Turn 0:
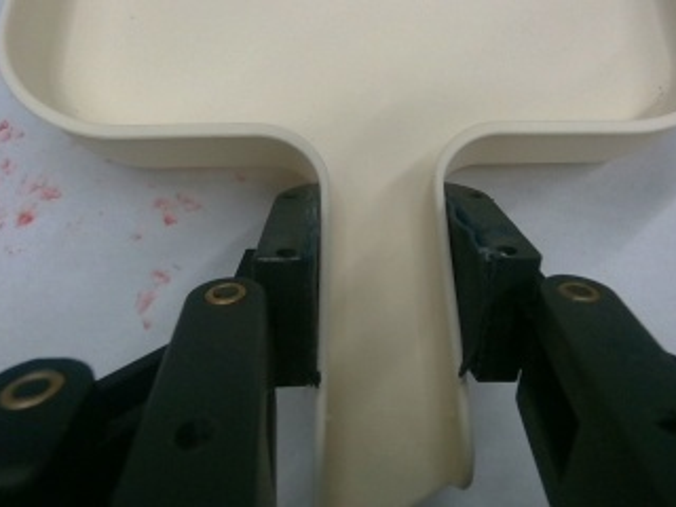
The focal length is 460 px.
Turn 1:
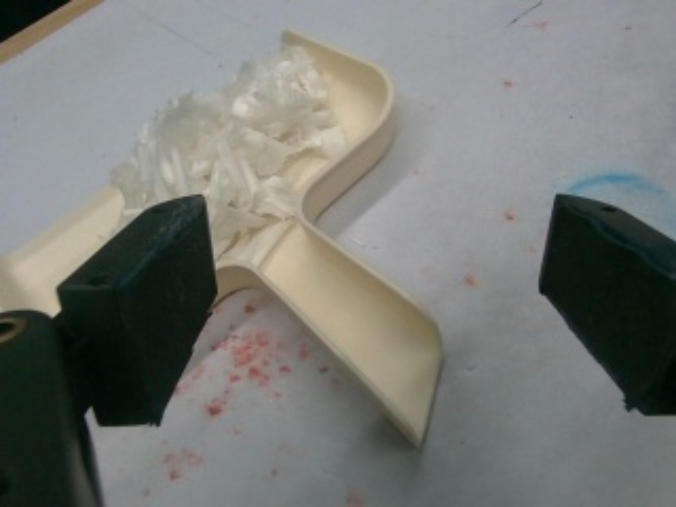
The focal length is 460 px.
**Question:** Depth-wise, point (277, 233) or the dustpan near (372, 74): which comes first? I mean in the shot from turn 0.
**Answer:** Point (277, 233).

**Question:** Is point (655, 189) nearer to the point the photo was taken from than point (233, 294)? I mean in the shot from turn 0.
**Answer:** No.

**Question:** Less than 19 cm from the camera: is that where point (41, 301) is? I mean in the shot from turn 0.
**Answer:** Yes.

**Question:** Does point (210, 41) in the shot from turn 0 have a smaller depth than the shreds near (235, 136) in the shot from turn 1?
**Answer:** Yes.

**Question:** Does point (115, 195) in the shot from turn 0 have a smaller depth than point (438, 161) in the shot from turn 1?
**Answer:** Yes.

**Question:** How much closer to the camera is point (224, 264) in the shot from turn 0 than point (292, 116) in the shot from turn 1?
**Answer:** 7.1 cm.

